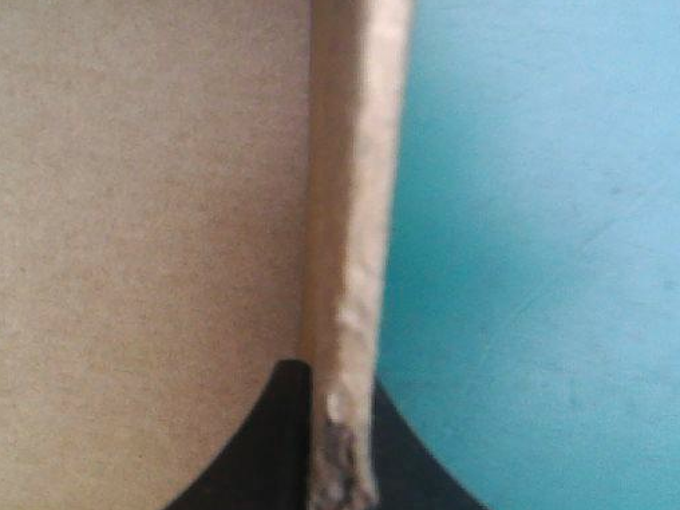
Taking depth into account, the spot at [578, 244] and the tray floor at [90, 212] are 5.0 in apart.
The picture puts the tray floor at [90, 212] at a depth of 6.6 in.
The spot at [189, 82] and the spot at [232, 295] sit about 2.2 in from each other.
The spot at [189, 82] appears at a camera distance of 6.3 in.
